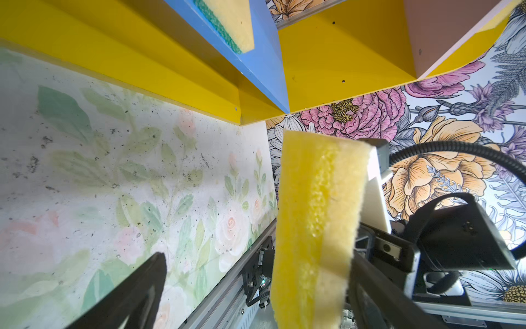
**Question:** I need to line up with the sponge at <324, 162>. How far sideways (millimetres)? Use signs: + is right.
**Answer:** +27

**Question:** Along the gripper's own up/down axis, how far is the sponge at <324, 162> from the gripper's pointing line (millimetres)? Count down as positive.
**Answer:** -54

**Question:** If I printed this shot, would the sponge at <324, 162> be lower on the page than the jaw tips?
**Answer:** no

